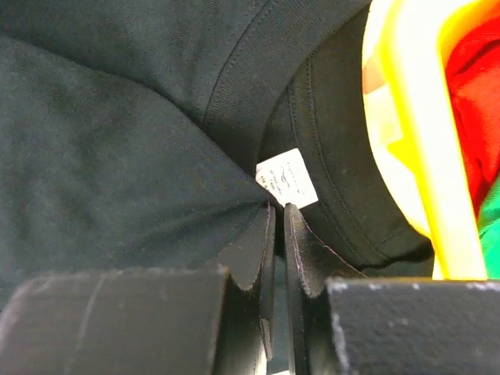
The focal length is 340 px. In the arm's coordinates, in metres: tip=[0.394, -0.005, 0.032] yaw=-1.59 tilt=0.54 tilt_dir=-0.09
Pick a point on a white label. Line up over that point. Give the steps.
White label: pixel (289, 179)
Going straight down, the gripper lands at: (279, 206)
Gap right in the picture ≈ 0.005 m
Gap up in the picture ≈ 0.012 m
Picture right, in the arm's axes = (cos(yaw), sin(yaw)) = (cos(-1.59), sin(-1.59)) = (-0.019, -1.000)
Picture up, in the arm's axes = (-sin(yaw), cos(yaw)) = (1.000, -0.019)
Move = gap right × picture right + gap up × picture up = 0.005 × (-0.019, -1.000) + 0.012 × (1.000, -0.019) = (0.012, -0.005) m
Goal = tip + move = (0.394, -0.005) + (0.012, -0.005) = (0.406, -0.010) m
Distance to move = √(0.012² + (-0.005)²) = 0.013 m
Lined up before the move (within 0.02 m)? 0.013 < 0.02, so yes
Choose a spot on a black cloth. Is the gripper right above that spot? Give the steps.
Black cloth: pixel (129, 87)
Going straight down, the gripper lands at: (279, 206)
Gap right in the picture ≈ -0.060 m
Gap up in the picture ≈ 0.053 m
Picture right, in the arm's axes = (cos(yaw), sin(yaw)) = (cos(-1.59), sin(-1.59)) = (-0.019, -1.000)
Picture up, in the arm's axes = (-sin(yaw), cos(yaw)) = (1.000, -0.019)
Move = gap right × picture right + gap up × picture up = -0.060 × (-0.019, -1.000) + 0.053 × (1.000, -0.019) = (0.054, 0.059) m
Goal = tip + move = (0.394, -0.005) + (0.054, 0.059) = (0.448, 0.054) m
Distance to move = √(0.054² + 0.059²) = 0.080 m
Lined up (within 0.02 m)? 0.080 ≥ 0.02, so no
